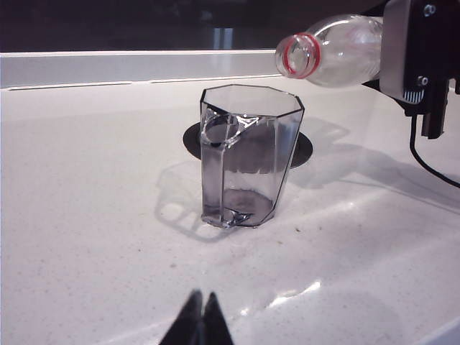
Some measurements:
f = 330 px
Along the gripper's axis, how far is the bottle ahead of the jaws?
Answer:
20.3cm.
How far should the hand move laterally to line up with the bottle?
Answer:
Right by 8.5cm.
